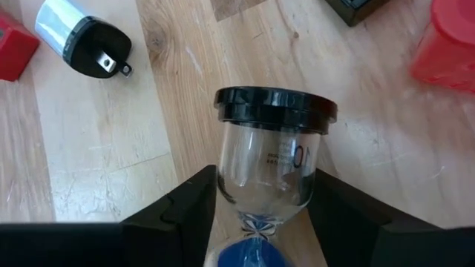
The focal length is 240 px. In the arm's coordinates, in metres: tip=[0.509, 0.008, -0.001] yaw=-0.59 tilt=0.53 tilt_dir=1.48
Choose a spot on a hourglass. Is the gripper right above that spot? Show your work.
Hourglass: pixel (271, 159)
Going straight down, the gripper lands at: (261, 175)
Gap right in the image ≈ 0.009 m
Gap up in the image ≈ 0.007 m
Image right, in the arm's axes = (cos(yaw), sin(yaw)) = (cos(-0.59), sin(-0.59)) = (0.831, -0.556)
Image up, in the arm's axes = (-sin(yaw), cos(yaw)) = (0.556, 0.831)
Move = gap right × image right + gap up × image up = 0.009 × (0.831, -0.556) + 0.007 × (0.556, 0.831) = (0.011, 0.001) m
Goal = tip + move = (0.509, 0.008) + (0.011, 0.001) = (0.520, 0.009) m
Distance to move = √(0.011² + 0.001²) = 0.011 m
Lined up (within 0.02 m)? 0.011 < 0.02, so yes
